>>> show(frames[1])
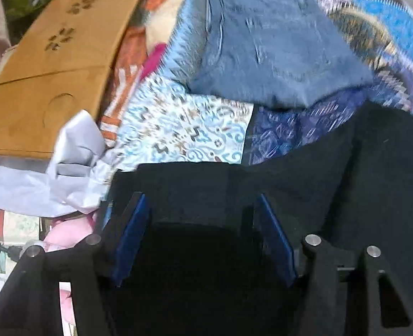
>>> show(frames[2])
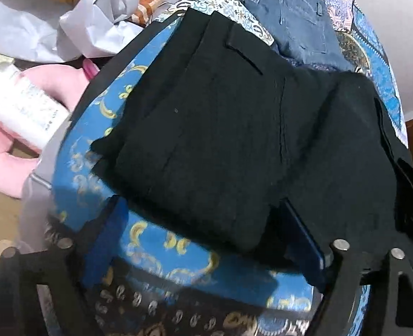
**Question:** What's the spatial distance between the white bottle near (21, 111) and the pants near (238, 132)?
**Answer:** ~24.0 cm

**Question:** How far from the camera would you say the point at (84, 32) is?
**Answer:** ~19.8 cm

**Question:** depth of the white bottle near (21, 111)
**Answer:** ~17.8 cm

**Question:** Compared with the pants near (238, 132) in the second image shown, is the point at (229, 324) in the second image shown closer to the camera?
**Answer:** yes

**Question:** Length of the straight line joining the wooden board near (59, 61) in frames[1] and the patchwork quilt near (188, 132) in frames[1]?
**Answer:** ~32.9 cm

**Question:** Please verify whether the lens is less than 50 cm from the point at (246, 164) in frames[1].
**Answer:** yes

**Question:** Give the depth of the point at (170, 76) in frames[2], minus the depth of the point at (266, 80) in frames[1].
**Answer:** -10.2 cm

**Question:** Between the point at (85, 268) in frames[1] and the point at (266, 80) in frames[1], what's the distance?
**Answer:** ~25.5 cm

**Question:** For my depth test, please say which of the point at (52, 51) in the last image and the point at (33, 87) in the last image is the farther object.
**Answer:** the point at (52, 51) in the last image

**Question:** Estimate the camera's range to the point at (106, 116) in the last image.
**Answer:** ~13.4 cm

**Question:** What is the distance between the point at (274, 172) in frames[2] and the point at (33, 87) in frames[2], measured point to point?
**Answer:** ~27.7 cm

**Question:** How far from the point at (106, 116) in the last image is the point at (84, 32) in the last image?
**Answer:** ~16.3 cm

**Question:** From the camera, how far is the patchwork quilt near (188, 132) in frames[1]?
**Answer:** ~20.5 cm

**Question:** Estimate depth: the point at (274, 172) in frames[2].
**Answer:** ~14.1 cm

